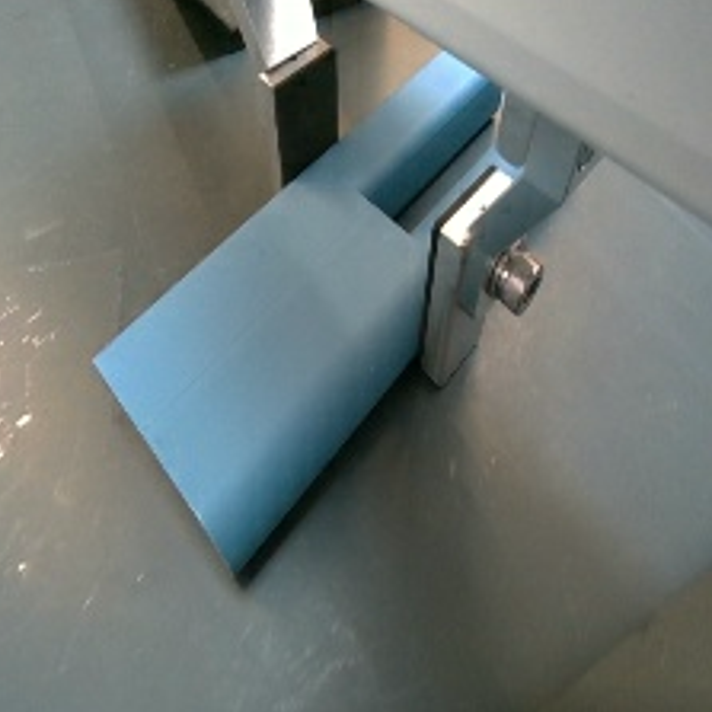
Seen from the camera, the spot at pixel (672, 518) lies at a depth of 0.120 metres.
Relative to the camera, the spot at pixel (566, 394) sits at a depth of 0.136 metres.
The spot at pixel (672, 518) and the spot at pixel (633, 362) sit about 0.035 metres from each other.
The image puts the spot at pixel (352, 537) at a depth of 0.118 metres.
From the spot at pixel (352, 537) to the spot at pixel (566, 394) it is 0.065 metres.
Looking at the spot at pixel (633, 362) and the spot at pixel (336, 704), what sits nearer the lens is the spot at pixel (336, 704).
